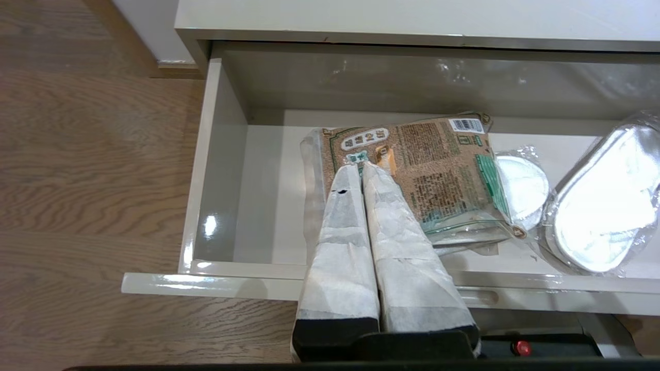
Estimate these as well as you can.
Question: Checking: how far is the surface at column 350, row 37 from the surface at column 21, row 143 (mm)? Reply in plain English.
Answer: In the real scene, the surface at column 350, row 37 and the surface at column 21, row 143 are separated by 1154 millimetres, point to point.

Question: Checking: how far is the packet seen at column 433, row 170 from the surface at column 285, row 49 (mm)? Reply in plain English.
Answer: In the real scene, the packet seen at column 433, row 170 and the surface at column 285, row 49 are separated by 262 millimetres, point to point.

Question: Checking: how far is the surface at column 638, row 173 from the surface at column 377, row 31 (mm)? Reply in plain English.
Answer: In the real scene, the surface at column 638, row 173 and the surface at column 377, row 31 are separated by 462 millimetres, point to point.

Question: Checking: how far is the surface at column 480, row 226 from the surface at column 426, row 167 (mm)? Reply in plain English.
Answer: In the real scene, the surface at column 480, row 226 and the surface at column 426, row 167 are separated by 112 millimetres, point to point.

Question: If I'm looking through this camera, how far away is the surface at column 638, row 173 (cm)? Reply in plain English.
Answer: Seen from the camera, the surface at column 638, row 173 lies at a depth of 50.7 centimetres.

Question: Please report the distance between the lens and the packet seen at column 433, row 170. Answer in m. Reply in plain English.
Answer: Along the camera's viewing axis, the packet seen at column 433, row 170 is 0.491 metres out.

